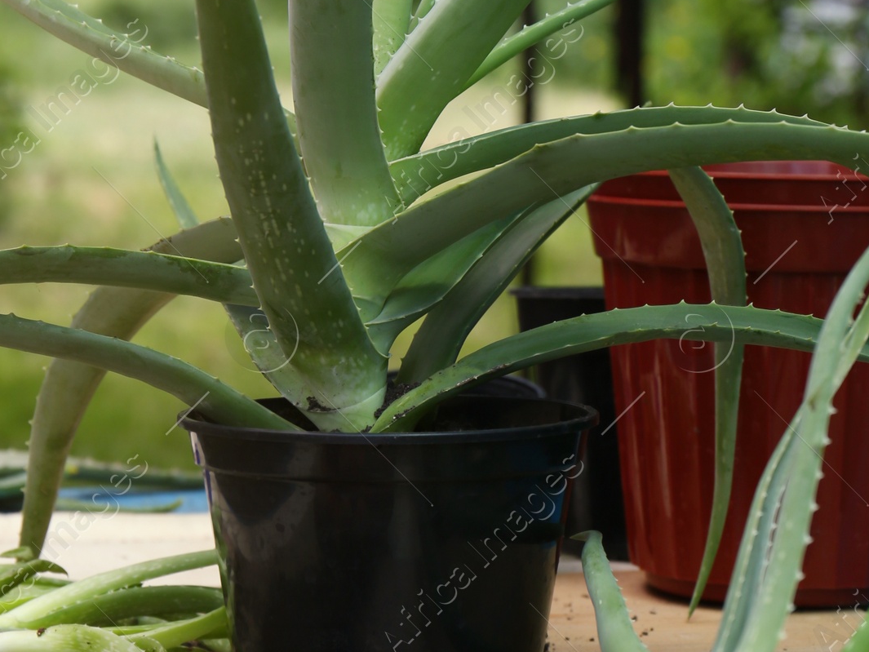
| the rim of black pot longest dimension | 5.5 inches |
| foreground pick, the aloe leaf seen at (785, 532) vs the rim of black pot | the aloe leaf |
